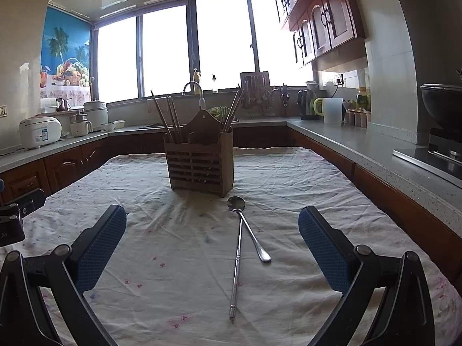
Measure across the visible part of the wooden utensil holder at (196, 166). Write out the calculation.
True span ≈ 15.7 cm
Opposite edges: (168, 169), (233, 161)
Span in the image = √((233 - 168)² + (169 - 161)²) = 65 px
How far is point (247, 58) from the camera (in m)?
2.056
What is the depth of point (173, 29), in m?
2.108
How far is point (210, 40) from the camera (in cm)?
207.5
